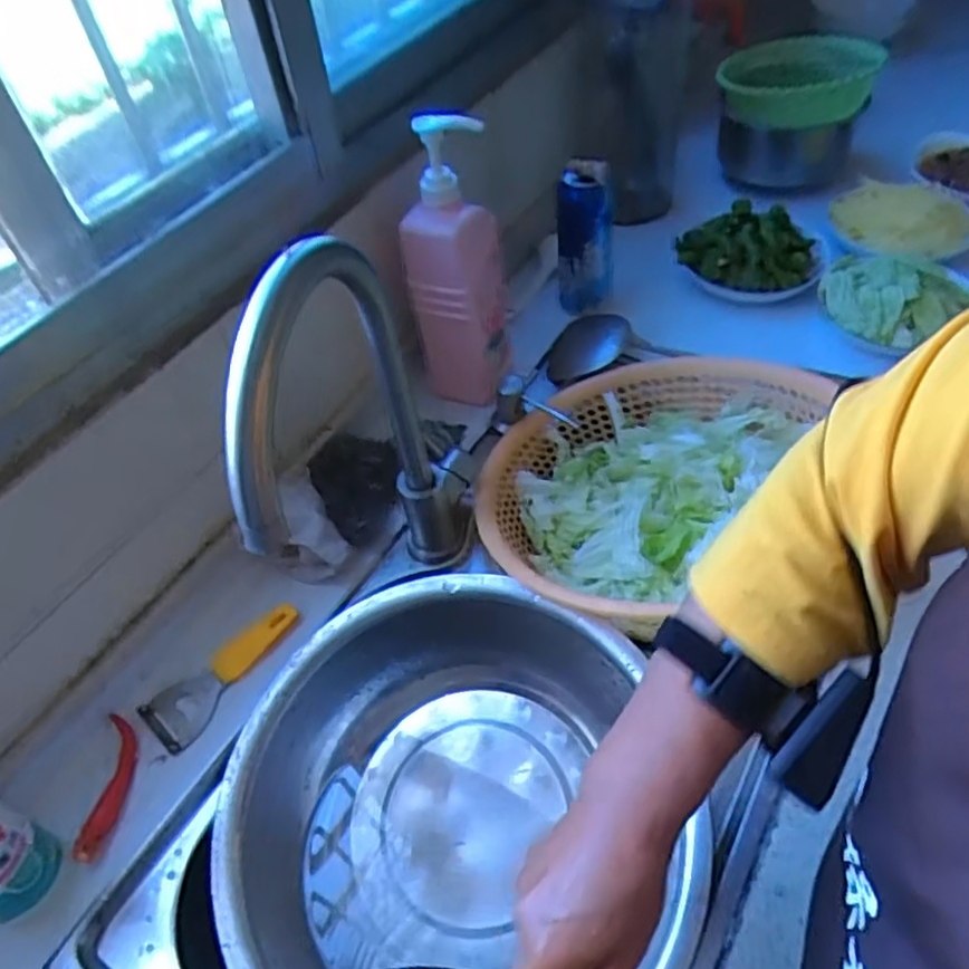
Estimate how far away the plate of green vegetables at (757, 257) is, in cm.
87.9
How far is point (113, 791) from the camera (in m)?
0.568
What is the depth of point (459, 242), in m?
0.702
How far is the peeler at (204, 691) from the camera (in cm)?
63.6
